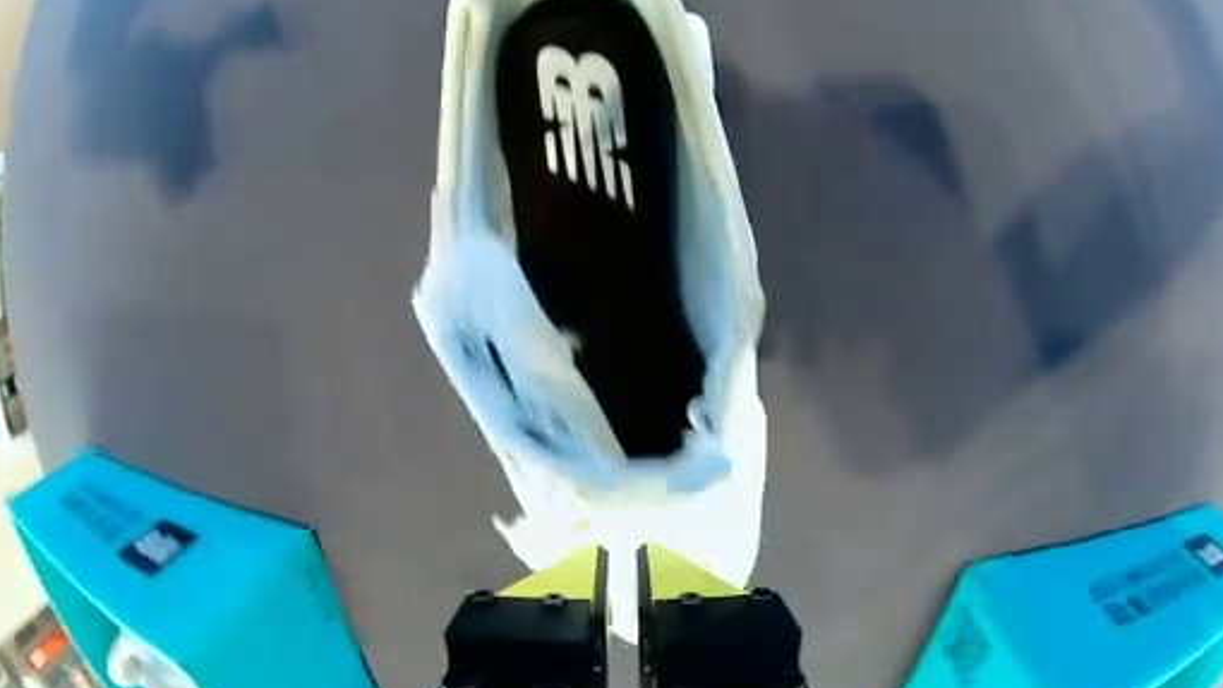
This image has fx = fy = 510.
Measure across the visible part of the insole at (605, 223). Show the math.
Physical size ≈ 5.7 cm
Edge pixels: (517, 233), (674, 216)
Apparent size = √((674 − 517)² + (233 − 216)²) = 158 px
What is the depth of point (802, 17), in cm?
17.9
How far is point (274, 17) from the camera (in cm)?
19.0
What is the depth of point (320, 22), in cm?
19.1
